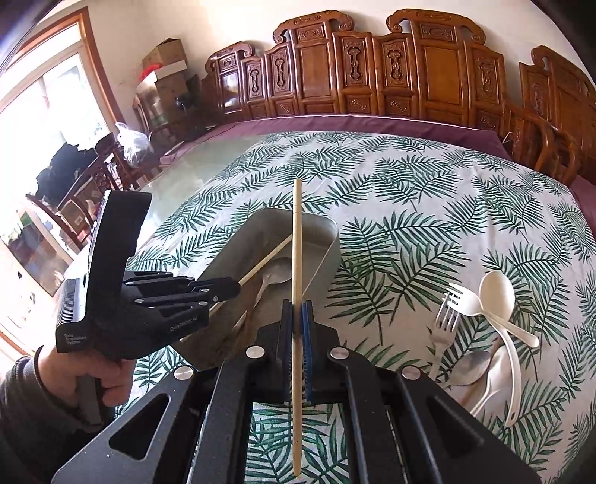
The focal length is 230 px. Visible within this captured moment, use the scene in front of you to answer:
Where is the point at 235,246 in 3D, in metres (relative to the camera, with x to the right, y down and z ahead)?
(-0.076, -0.006, 0.280)

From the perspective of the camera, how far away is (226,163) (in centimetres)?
59.9

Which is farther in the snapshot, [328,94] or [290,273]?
[328,94]

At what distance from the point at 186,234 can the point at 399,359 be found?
401 mm

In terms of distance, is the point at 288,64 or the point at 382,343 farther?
the point at 288,64

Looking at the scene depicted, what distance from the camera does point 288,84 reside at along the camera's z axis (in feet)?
3.756

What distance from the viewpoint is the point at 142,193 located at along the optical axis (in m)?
0.110

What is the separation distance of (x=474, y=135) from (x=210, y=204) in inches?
42.27

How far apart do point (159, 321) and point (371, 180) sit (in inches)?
15.33

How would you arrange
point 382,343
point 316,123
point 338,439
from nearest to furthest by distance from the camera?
1. point 338,439
2. point 382,343
3. point 316,123

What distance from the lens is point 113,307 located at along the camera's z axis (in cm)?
10.7

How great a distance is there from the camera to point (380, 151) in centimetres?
46.1

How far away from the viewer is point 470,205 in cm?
29.4

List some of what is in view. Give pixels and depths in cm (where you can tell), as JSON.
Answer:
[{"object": "tray", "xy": [323, 257]}, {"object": "metal spoon", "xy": [468, 369], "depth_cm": 15.4}, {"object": "white plastic fork", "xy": [466, 298], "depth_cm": 17.6}, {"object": "metal fork", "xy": [444, 324], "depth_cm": 19.3}]

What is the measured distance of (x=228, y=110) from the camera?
1.479 m

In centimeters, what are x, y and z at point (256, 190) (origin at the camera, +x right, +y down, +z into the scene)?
(-8.1, -12.2, 44.8)

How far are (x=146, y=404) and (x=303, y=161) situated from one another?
20.25 inches

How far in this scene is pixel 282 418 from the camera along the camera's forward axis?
17.1 centimetres
